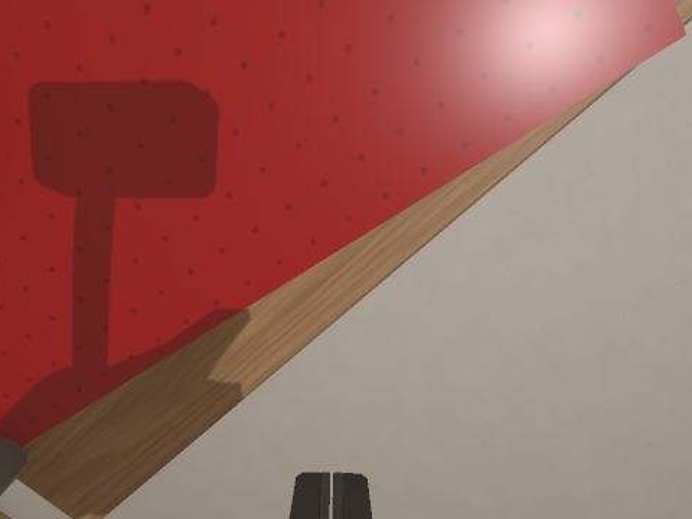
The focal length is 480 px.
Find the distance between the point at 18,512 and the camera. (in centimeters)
116.8 cm
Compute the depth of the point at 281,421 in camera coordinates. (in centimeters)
103.7 cm
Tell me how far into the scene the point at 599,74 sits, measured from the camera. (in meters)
0.201 m
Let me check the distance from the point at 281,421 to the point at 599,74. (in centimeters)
97.0 cm
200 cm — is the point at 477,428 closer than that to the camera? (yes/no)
Yes
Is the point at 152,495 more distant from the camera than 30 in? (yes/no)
Yes
